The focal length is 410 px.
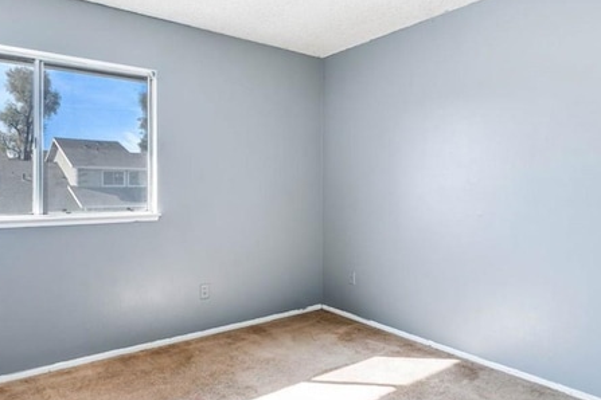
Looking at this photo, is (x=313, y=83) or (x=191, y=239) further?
(x=313, y=83)

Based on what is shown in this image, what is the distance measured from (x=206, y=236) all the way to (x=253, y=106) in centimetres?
119

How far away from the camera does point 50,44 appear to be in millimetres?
2540

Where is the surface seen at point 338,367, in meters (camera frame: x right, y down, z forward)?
(0.24, 1.09, 2.73)

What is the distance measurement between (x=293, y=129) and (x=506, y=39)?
72.4 inches

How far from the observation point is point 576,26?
93.4 inches

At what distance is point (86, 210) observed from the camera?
2781mm

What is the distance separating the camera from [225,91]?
3349 mm

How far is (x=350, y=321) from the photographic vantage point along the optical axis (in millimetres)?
3640

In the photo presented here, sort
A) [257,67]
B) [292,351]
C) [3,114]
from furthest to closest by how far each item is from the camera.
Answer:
[257,67]
[292,351]
[3,114]

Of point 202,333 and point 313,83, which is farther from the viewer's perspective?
point 313,83

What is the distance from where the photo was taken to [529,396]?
239cm

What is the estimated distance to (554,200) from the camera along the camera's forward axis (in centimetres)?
250

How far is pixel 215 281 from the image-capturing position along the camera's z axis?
10.9 feet

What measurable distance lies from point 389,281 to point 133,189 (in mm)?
2150

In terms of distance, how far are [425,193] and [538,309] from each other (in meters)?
1.05

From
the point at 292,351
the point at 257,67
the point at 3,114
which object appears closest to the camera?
the point at 3,114

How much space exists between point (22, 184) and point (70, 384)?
50.0 inches

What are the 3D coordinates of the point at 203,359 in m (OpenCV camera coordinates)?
(-0.67, 1.09, 2.81)

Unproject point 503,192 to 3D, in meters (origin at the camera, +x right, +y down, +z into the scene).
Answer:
(1.31, -0.05, 2.73)

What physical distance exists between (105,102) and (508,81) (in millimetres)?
2751

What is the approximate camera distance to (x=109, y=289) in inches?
111
